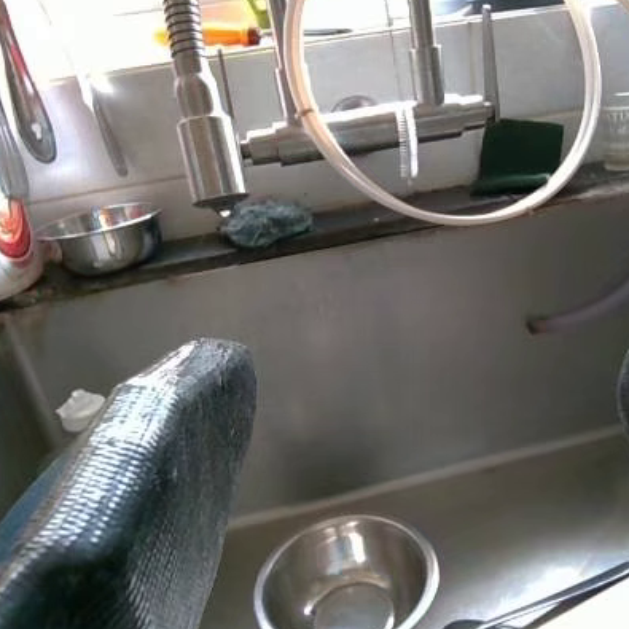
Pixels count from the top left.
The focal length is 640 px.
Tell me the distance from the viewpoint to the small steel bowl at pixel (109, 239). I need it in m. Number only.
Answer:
0.429
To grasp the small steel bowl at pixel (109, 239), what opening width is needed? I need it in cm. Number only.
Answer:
6.5
